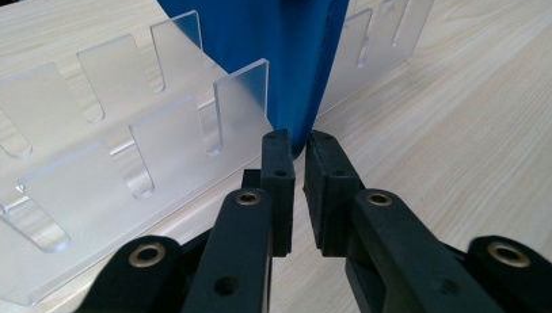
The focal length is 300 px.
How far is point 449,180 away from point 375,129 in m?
0.056

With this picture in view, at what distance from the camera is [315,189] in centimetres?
9.1

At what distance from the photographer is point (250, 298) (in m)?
0.048

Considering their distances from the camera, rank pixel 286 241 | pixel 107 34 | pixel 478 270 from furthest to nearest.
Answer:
pixel 107 34
pixel 286 241
pixel 478 270

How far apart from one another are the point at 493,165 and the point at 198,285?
7.80 inches

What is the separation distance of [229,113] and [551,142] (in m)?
0.209

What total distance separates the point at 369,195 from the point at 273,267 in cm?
8.7

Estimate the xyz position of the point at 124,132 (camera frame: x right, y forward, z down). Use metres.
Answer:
(-0.100, 0.193, -0.016)

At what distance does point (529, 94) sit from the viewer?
221 mm

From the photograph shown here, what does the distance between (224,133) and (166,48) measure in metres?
0.071

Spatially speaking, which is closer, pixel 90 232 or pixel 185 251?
pixel 185 251

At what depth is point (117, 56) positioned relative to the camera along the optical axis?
0.167 metres

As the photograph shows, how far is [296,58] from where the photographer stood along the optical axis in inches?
4.29

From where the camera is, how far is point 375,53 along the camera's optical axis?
203 millimetres

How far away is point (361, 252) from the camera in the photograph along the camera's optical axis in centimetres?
7.6

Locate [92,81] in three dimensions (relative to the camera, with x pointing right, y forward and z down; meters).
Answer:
(-0.104, 0.166, -0.042)

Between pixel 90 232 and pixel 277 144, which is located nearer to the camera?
pixel 277 144

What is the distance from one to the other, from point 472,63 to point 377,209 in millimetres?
243

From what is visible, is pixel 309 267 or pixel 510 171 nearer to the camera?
pixel 309 267

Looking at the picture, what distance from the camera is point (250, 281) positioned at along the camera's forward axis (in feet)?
0.167

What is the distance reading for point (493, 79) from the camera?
23.3 cm

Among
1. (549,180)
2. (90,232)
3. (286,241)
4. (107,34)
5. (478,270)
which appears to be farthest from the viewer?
(107,34)

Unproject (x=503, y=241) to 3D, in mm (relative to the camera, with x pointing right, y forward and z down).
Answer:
(48, 61, 18)
